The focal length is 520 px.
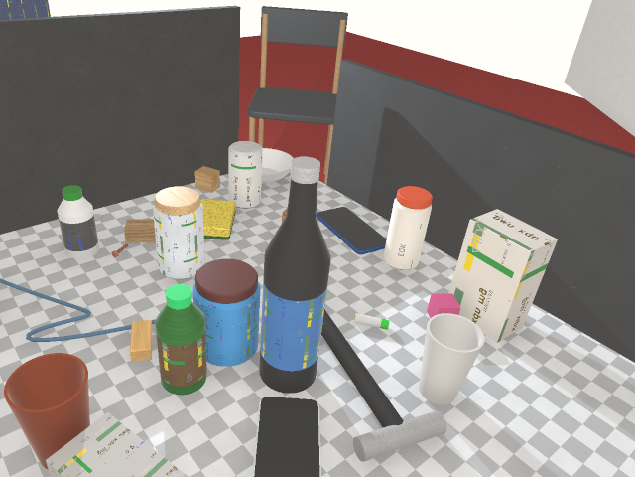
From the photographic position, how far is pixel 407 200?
848mm

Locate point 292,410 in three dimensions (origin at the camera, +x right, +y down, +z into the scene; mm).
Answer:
(-31, 208, 630)

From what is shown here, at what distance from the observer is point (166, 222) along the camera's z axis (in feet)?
2.54

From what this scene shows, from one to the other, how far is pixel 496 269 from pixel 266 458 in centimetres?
40.4

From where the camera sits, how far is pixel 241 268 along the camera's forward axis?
0.67m

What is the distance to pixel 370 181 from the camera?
4.324ft

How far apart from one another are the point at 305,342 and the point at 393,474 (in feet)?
0.57

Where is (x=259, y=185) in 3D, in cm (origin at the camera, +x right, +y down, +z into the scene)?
(-11.7, -10.7, 104.2)

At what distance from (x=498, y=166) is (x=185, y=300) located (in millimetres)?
712

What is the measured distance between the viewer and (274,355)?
634 millimetres

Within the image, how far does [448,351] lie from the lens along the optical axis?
2.018 ft

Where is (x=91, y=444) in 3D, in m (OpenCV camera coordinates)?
(-0.219, 0.199, 0.492)

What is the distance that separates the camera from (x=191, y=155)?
1340 mm

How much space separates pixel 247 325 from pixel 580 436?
0.43 meters

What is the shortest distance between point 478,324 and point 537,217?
323mm

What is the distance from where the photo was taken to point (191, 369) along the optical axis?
0.62 meters

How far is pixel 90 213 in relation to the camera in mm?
835
